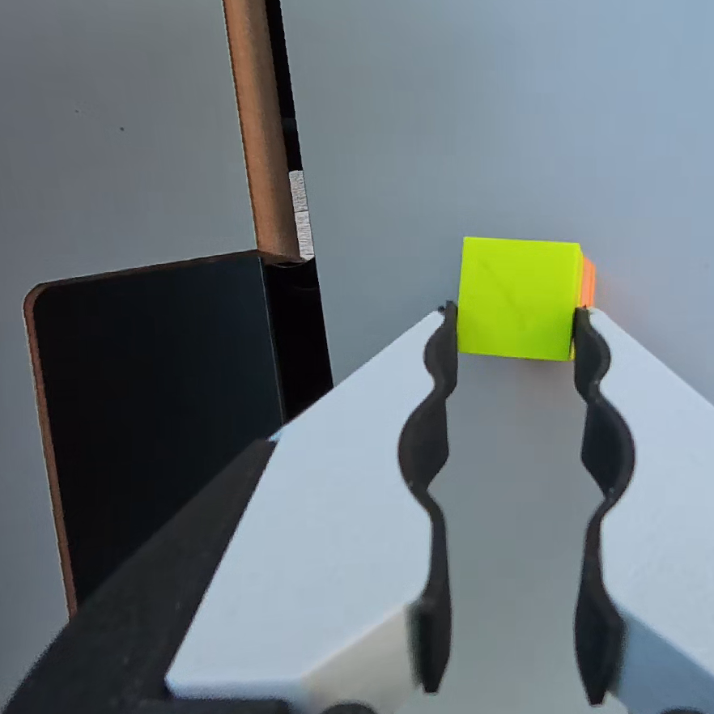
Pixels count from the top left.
point (251, 665) observed depth = 6.9 cm
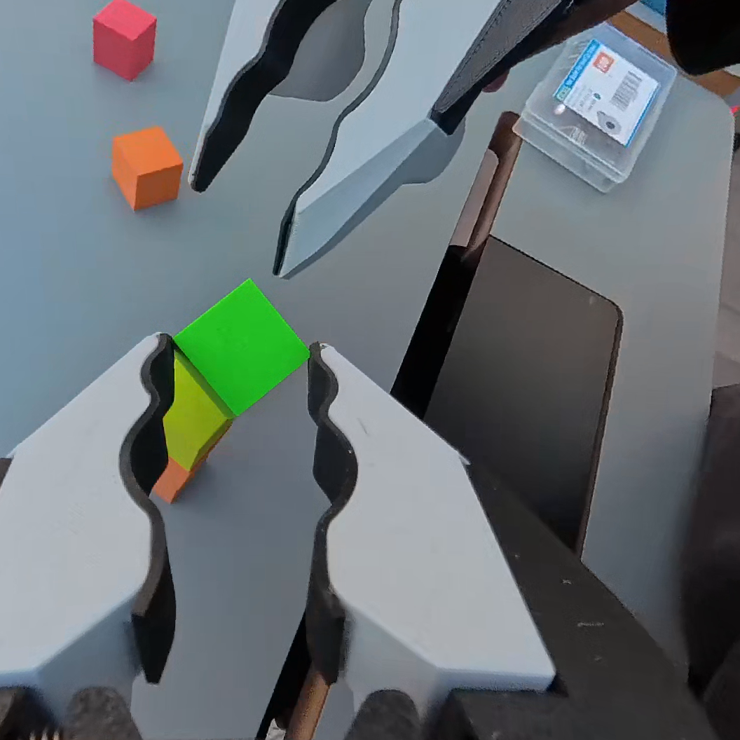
point (55, 328) observed depth = 23.3 cm
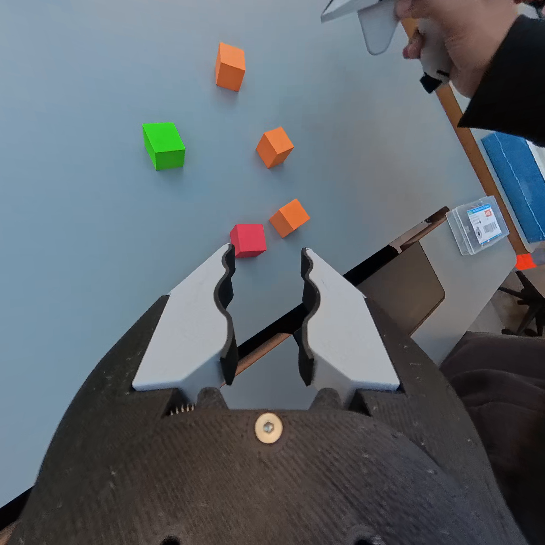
point (98, 343) observed depth = 16.5 cm
